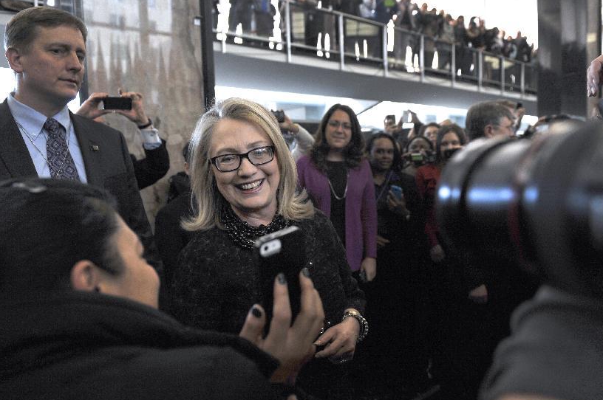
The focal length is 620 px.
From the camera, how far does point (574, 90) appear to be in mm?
5890

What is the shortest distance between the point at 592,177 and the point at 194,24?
380cm

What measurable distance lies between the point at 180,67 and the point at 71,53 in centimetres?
167

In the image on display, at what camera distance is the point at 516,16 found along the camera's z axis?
19086mm

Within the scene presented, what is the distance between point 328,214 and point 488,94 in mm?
12276

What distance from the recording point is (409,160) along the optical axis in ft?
14.2

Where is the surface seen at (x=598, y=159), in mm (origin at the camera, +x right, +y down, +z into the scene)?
(200, -28, 415)

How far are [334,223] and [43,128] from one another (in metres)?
1.61

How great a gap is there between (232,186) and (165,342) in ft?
2.88

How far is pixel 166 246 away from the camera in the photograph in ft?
8.38

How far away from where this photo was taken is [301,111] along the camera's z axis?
43.7 ft

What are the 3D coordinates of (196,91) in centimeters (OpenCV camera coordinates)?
(-66, -69, 395)

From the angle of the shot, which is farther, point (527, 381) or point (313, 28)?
point (313, 28)

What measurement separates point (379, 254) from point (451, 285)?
0.59 metres

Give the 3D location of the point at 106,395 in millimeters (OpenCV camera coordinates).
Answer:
(-238, 240, 757)

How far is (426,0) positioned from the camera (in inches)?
641

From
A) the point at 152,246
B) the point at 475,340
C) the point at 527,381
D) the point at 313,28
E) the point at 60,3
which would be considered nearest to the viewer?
the point at 527,381

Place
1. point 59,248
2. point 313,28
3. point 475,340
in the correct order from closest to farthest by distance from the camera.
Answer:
point 59,248, point 475,340, point 313,28

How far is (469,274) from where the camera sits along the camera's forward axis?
1998mm

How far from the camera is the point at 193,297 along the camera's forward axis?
1.57 m

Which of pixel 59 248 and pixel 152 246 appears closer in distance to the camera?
pixel 59 248

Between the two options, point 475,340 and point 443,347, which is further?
point 443,347

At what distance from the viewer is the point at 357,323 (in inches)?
68.3
